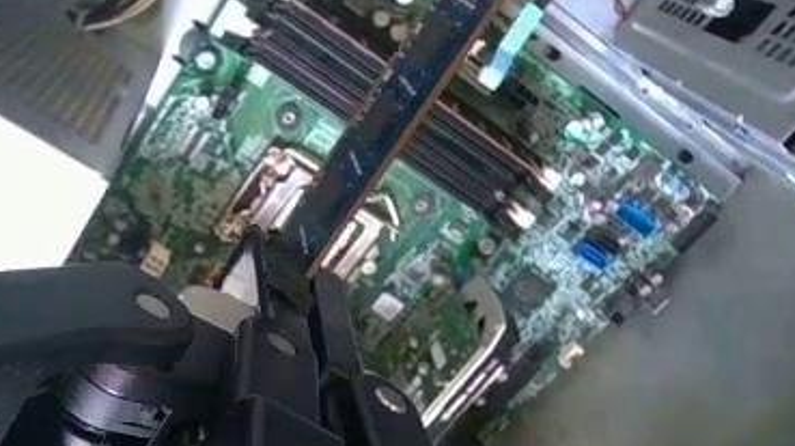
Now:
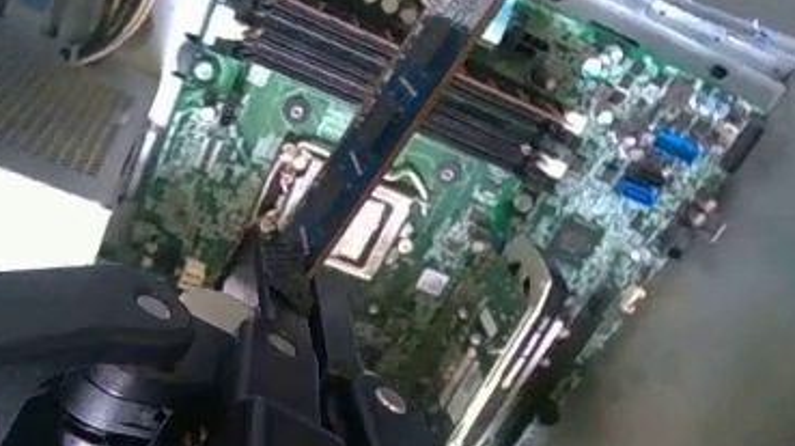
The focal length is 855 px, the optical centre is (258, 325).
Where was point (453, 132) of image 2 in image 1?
[434, 166]
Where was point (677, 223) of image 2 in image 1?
[624, 290]
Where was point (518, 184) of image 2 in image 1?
[485, 227]
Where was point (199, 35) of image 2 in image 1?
[206, 24]
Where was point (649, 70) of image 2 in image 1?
[625, 142]
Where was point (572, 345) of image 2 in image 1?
[506, 390]
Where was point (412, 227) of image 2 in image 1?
[378, 250]
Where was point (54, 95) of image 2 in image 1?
[59, 56]
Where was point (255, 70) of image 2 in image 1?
[256, 69]
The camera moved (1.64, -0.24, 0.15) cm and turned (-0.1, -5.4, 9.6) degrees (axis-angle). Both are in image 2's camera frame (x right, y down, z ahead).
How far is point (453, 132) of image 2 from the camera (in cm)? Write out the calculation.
In image 1: (434, 166)
Lens distortion: small
With the camera's turn undone = (434, 166) rotated by (0.1, 5.4, -9.6) degrees = (489, 126)
Parallax in x = 489 - 453 = 36 px
Pixels from centre = 489 - 258 = 231 px
Depth = (focal length * move right - pixels from centre * move ahead) / parallax = (855 * 1.64 - 231 * 0.15) / 36 = (1402.2 - 34.65) / 36 = 1367.55 / 36 = 38.0 cm
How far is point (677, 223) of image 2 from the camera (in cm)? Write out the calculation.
In image 1: (624, 290)
Lens distortion: small
With the camera's turn undone = (624, 290) rotated by (0.1, 5.4, -9.6) degrees = (711, 217)
Parallax in x = 711 - 677 = 34 px
Pixels from centre = 711 - 258 = 453 px
Depth = (focal length * move right - pixels from centre * move ahead) / parallax = (855 * 1.64 - 453 * 0.15) / 34 = (1402.2 - 67.95) / 34 = 1334.25 / 34 = 39.2 cm
